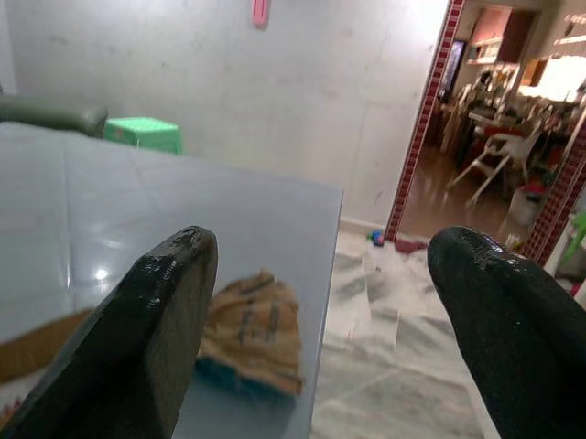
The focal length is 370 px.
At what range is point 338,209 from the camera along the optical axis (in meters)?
0.637

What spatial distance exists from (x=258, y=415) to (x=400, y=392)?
3.513 ft

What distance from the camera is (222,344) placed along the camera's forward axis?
0.268 m

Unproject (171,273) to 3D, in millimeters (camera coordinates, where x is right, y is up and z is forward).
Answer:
(-23, -11, 71)

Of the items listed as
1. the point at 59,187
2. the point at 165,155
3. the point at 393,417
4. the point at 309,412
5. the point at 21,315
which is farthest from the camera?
the point at 393,417

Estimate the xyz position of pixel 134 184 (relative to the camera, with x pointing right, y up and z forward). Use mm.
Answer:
(-259, 51, 606)

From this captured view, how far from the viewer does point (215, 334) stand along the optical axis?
0.274 meters

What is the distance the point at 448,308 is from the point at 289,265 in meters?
0.346

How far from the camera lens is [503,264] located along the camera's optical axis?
0.074m

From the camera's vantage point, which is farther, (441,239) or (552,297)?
(441,239)

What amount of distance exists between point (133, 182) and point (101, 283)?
0.301 m

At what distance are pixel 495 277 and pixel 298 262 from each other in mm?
376

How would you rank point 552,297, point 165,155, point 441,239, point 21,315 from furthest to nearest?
point 165,155
point 21,315
point 441,239
point 552,297

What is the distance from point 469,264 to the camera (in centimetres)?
8.2

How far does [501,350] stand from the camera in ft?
0.235

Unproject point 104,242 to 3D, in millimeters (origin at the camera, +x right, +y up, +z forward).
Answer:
(-214, -31, 422)

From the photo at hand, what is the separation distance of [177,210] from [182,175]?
0.207m

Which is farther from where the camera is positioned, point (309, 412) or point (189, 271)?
point (309, 412)

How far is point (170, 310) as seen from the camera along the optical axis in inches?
2.60

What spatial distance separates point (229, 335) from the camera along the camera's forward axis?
10.85 inches

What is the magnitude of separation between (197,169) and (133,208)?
269 millimetres

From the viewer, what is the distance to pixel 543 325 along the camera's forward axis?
2.44 inches

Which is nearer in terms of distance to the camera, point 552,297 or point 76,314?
point 552,297
